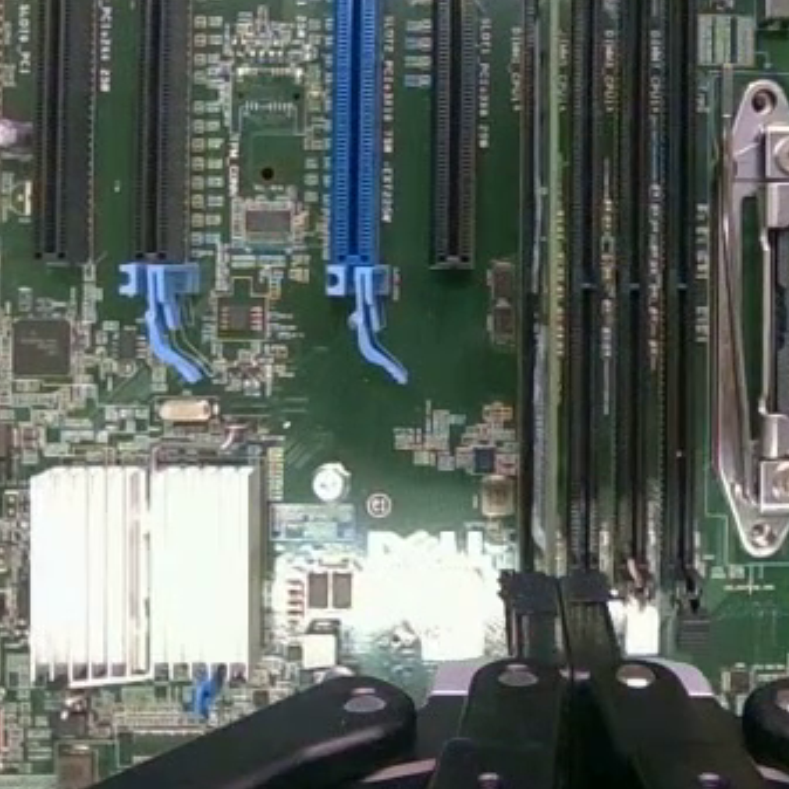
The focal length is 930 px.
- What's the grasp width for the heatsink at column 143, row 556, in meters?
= 0.045
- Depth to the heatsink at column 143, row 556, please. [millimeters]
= 187
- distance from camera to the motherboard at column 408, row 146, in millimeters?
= 198
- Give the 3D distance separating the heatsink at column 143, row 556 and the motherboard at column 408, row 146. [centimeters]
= 10.1
